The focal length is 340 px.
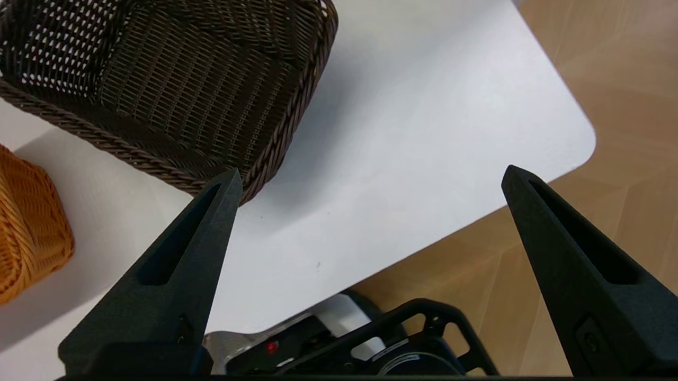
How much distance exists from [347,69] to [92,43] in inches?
11.14

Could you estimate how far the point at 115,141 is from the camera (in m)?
0.275

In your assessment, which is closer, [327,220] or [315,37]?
[315,37]

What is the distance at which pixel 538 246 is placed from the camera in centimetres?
10.2

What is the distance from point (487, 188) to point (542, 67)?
0.135 m

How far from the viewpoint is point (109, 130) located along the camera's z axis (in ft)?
0.925

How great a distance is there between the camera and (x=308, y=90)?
0.279 metres

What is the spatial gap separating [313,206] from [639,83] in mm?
883

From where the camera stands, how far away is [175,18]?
0.384 meters

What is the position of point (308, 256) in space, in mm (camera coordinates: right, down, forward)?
(-33, 66, 355)

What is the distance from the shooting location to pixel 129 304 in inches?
2.77

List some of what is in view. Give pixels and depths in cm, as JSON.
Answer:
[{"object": "orange-tan basket", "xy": [27, 227], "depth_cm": 31.9}, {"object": "dark basket", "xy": [175, 79], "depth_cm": 37.8}]

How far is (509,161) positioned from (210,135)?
0.313 metres

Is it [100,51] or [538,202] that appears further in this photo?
[100,51]

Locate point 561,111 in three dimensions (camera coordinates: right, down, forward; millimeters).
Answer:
(220, -81, 337)

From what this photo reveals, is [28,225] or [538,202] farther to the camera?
[28,225]

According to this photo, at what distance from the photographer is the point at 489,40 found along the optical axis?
0.349 metres

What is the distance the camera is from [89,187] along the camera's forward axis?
0.387m
